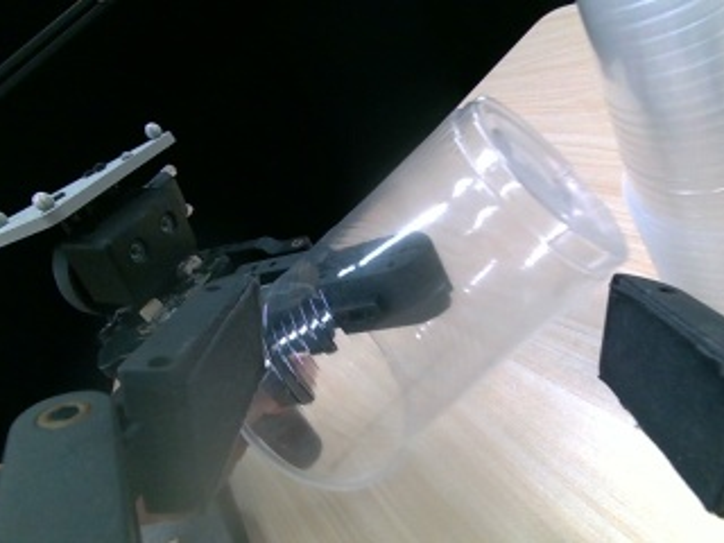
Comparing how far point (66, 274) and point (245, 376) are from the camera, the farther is point (66, 274).
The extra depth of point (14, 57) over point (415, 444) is 647 millimetres.
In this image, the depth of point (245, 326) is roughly 89 millimetres.
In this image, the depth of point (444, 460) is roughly 266 millimetres.
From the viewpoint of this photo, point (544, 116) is 429 millimetres away.
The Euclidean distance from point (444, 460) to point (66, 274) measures 201 millimetres.
